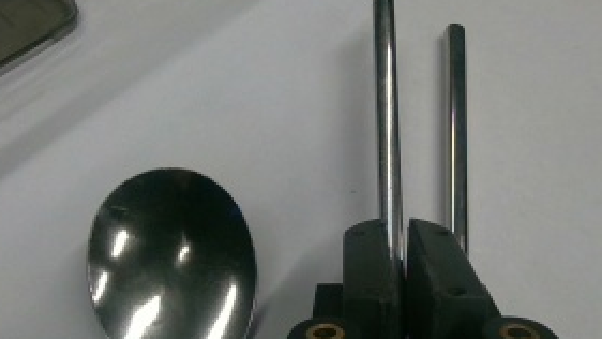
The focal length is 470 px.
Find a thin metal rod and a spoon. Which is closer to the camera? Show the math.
Thin metal rod: pixel (455, 52), depth: about 16.5 cm
Spoon: pixel (172, 256), depth: about 10.5 cm
Depths: 10.5 < 16.5
Answer: spoon
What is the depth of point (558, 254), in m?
0.134
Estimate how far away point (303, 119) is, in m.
0.146
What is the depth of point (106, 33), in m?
0.153
